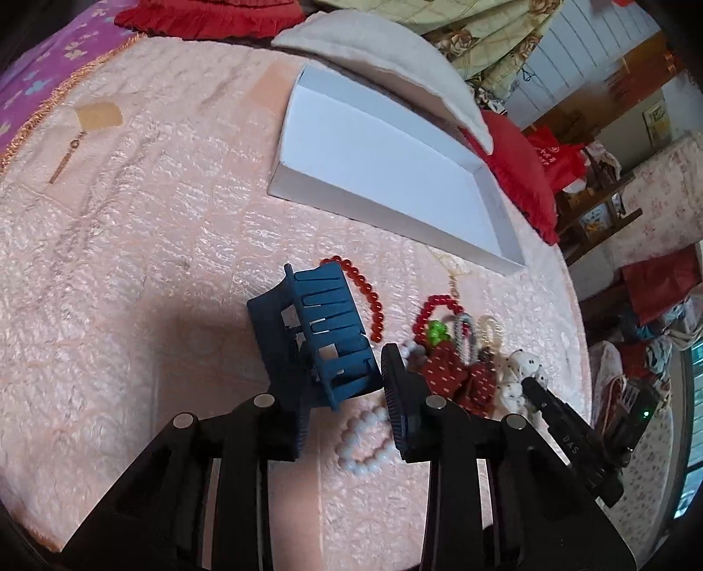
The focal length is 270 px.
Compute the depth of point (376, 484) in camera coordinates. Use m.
I'd say 0.148 m.
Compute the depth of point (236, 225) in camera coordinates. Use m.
I'd say 0.168 m.
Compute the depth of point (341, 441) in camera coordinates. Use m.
I'd say 0.150 m.
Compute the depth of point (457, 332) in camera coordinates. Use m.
I'd say 0.208 m.
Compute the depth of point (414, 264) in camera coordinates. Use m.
I'd say 0.242 m.
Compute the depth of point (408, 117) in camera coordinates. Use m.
I'd say 0.322 m.
